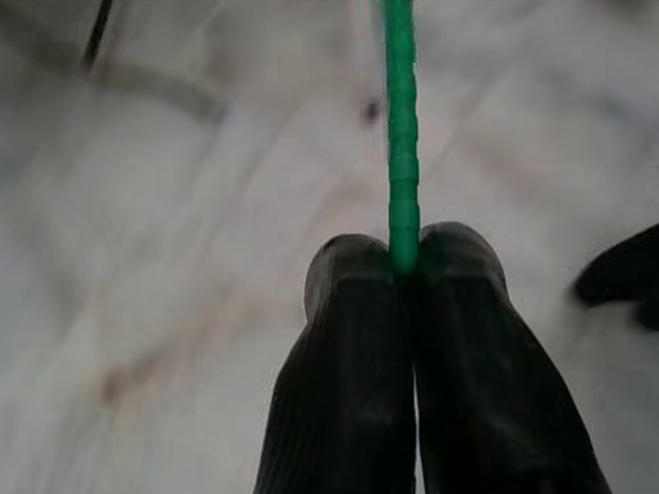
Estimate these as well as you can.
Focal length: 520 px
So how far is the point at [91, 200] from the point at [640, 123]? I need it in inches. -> about 36.6 in
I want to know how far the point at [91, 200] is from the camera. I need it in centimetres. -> about 91.0 cm
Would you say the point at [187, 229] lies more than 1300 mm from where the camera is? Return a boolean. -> false
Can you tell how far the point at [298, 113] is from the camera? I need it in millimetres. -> about 901 mm
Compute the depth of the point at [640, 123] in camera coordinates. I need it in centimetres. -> about 79.4 cm
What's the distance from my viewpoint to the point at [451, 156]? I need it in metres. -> about 0.832 m
